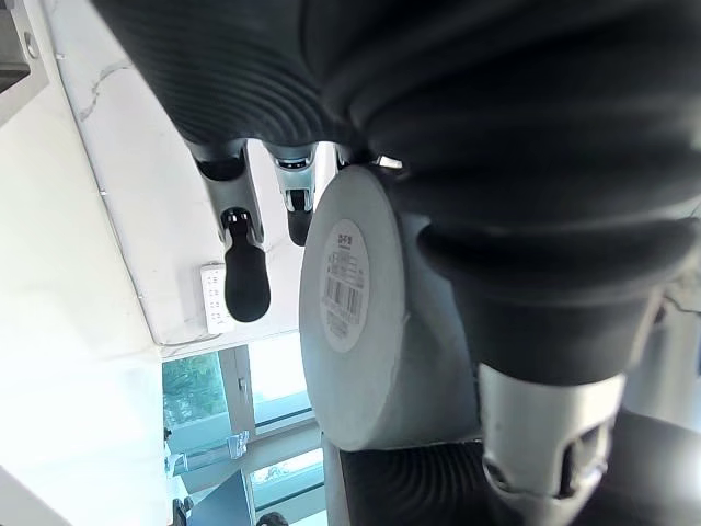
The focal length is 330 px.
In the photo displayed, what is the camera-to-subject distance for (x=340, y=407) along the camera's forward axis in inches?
3.67

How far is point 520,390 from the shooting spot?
62mm

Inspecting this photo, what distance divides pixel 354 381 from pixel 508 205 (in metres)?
0.059

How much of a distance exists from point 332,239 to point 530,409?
0.073m

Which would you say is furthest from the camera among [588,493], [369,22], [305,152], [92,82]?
[92,82]

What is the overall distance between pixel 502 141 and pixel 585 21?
0.051 ft

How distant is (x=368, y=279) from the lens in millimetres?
86

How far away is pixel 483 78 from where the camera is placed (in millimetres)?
46

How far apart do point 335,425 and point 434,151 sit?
0.078 meters

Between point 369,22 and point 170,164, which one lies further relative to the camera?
point 170,164

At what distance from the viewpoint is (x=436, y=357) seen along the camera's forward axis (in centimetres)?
7.2

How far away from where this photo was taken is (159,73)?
6.6cm

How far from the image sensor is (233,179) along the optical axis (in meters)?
0.112

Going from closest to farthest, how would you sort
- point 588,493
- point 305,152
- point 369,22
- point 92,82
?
point 369,22 → point 588,493 → point 305,152 → point 92,82

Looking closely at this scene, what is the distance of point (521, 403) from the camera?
0.206 feet

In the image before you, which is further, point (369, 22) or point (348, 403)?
point (348, 403)

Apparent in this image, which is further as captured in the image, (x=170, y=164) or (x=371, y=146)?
(x=170, y=164)

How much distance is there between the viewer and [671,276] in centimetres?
5.1

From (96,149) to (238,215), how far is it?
646 mm

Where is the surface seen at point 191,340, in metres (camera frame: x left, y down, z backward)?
(0.448, 0.178, -0.874)

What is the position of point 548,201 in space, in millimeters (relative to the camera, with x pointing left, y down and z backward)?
(-27, -10, -48)

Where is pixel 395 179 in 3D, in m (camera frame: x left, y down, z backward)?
(-0.008, -0.020, -0.072)

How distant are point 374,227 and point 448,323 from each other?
3.1 centimetres
